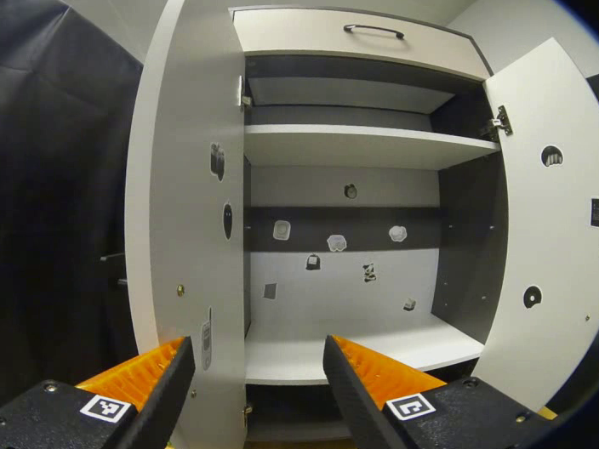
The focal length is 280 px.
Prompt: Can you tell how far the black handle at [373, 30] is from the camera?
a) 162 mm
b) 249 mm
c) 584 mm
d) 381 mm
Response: d) 381 mm

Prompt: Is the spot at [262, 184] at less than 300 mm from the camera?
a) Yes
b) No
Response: b) No

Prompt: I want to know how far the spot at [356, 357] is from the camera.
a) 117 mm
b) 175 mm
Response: a) 117 mm

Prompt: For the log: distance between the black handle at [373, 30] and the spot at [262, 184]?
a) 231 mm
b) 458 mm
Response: b) 458 mm

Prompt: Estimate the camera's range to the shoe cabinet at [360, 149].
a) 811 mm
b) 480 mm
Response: b) 480 mm

